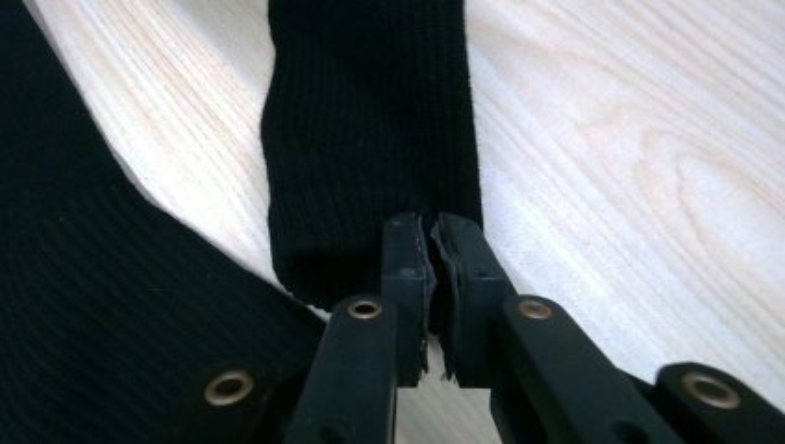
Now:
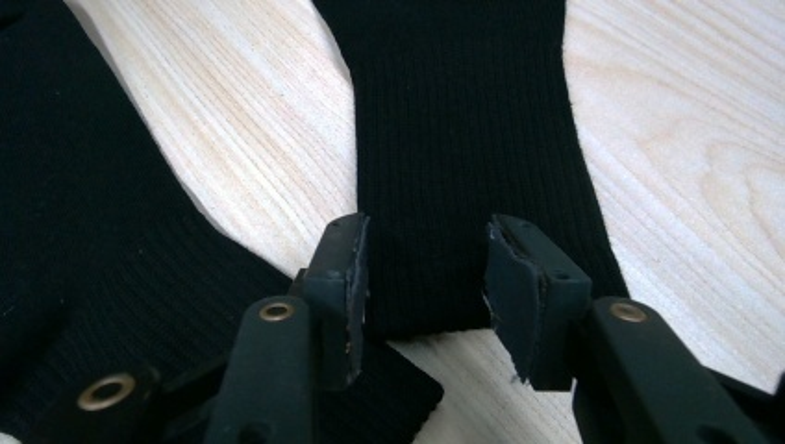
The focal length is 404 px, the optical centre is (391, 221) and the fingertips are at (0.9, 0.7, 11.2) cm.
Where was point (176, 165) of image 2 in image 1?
[109, 132]
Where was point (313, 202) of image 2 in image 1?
[250, 175]
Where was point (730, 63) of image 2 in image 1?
[672, 53]
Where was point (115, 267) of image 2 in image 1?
[34, 235]
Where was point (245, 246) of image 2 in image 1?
[177, 219]
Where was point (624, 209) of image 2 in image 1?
[560, 193]
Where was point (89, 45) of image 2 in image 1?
[17, 2]
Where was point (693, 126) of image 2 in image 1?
[632, 113]
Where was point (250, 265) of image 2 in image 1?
[178, 237]
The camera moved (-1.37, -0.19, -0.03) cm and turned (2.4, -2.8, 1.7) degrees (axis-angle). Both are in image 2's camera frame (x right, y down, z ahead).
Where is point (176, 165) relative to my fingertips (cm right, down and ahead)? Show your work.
Same point in image 1: (109, 132)
Lens distortion: small
With the camera's turn undone = (109, 132) rotated by (-2.4, 2.8, -1.7) degrees = (137, 160)
Parallax in x = 137 - 176 = -39 px
Pixels from centre = 137 - 391 = -254 px
Depth = (focal length * move right - pixels from centre * move ahead) / parallax = (404 * (-1.37) - (-254) * (-0.03)) / (-39) = (-553.48 - 7.62) / (-39) = -561.1 / (-39) = 14.4 cm
Right of the camera = (x - centre x) * depth / focal length = (176 - 391) * 14.4 / 404 = -7.7 cm
Down from the camera = (y - centre y) * depth / focal length = (165 - 221) * 14.4 / 404 = -2.0 cm
From the fingertips = (right, down, depth) - fingertips = (-7.7, -2.0, 14.4) - (0.9, 0.7, 11.2) = (-8.6, -2.7, 3.2) cm
Between the fingers? no
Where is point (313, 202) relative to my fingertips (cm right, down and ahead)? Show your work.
Same point in image 1: (250, 175)
Lens distortion: small
With the camera's turn undone = (250, 175) rotated by (-2.4, 2.8, -1.7) degrees = (271, 196)
Parallax in x = 271 - 313 = -42 px
Pixels from centre = 271 - 391 = -120 px
Depth = (focal length * move right - pixels from centre * move ahead) / parallax = (404 * (-1.37) - (-120) * (-0.03)) / (-42) = (-553.48 - 3.6) / (-42) = -557.08 / (-42) = 13.3 cm
Right of the camera = (x - centre x) * depth / focal length = (313 - 391) * 13.3 / 404 = -2.6 cm
Down from the camera = (y - centre y) * depth / focal length = (202 - 221) * 13.3 / 404 = -0.6 cm
From the fingertips = (right, down, depth) - fingertips = (-2.6, -0.6, 13.3) - (0.9, 0.7, 11.2) = (-3.5, -1.3, 2.1) cm
Between the fingers? no
